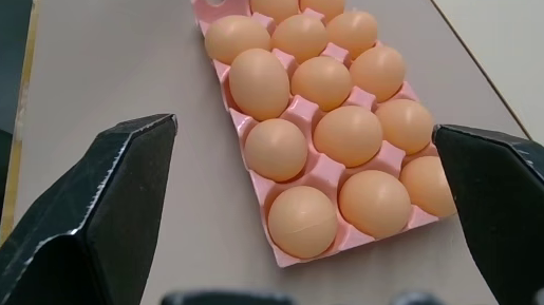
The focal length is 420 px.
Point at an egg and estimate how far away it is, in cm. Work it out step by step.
Position in the image: (301, 216)
Opposite edges: (277, 196), (328, 247)
Apparent size = √((328 − 277)² + (247 − 196)²) = 72 px
Actual size ≈ 3.9 cm
Depth = focal length × actual size ÷ apparent size = 420 × 3.9 ÷ 72 = 22.8 cm
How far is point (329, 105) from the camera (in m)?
0.284
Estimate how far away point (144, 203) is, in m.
0.077
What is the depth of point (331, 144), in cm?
26.1
